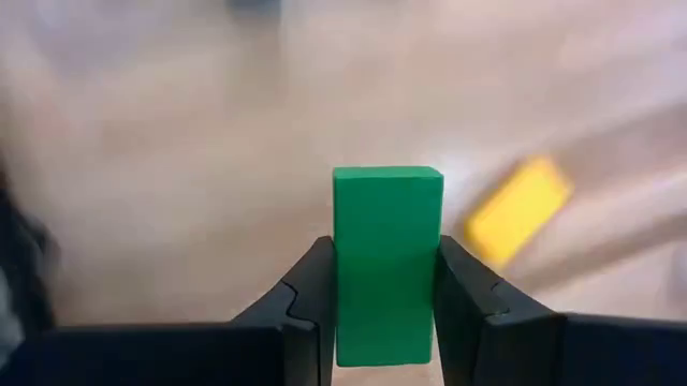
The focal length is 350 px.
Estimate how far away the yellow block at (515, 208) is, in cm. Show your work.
Physical size: about 3.2 cm
Edge pixels: (498, 191), (537, 229)
Apparent size = sqrt((537 - 498)^2 + (229 - 191)^2) = 54 px
Distance = focal length * physical size / apparent size = 350 * 3.2 / 54 = 20.7 cm
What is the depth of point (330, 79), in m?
0.204
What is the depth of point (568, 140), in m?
0.227
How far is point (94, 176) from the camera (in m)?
0.184
